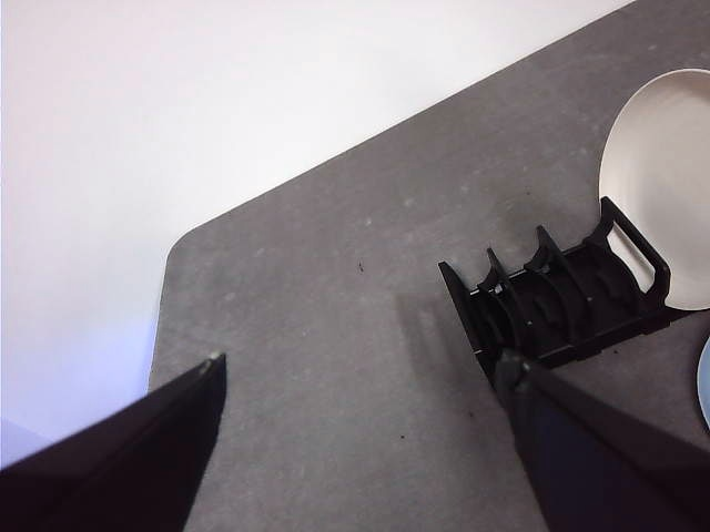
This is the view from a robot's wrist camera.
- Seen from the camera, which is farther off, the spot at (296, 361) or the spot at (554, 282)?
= spot at (296, 361)
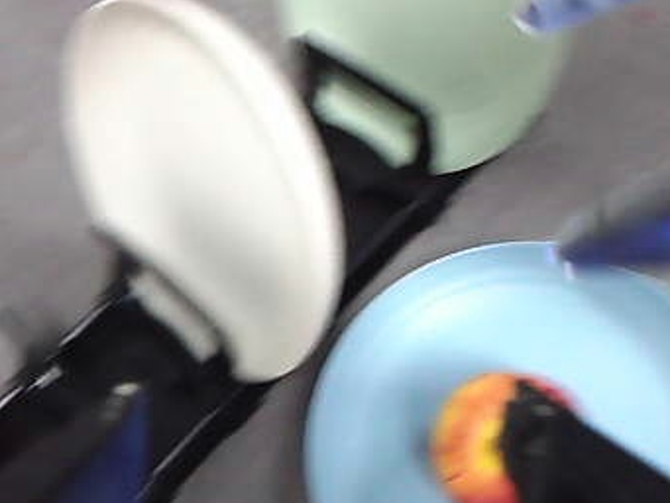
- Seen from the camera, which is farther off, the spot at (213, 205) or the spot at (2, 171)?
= spot at (2, 171)
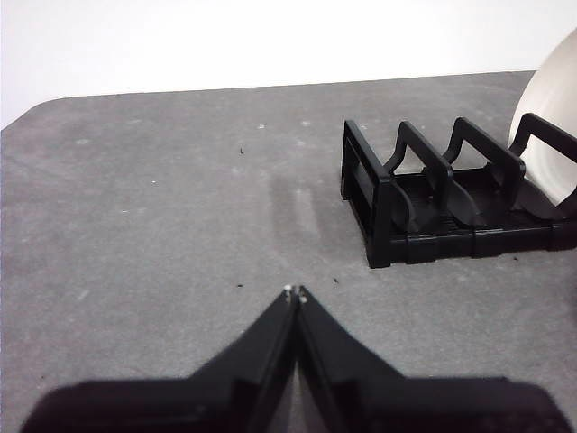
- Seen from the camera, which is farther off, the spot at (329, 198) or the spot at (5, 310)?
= spot at (329, 198)
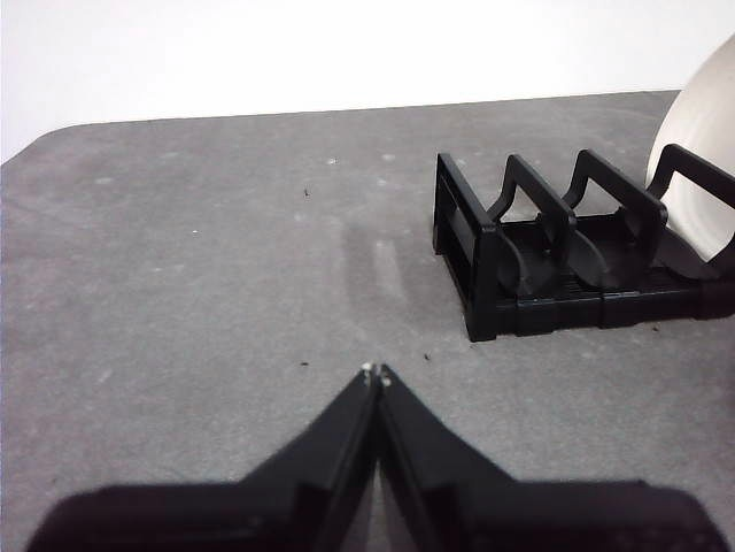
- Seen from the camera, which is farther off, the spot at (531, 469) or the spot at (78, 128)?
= spot at (78, 128)
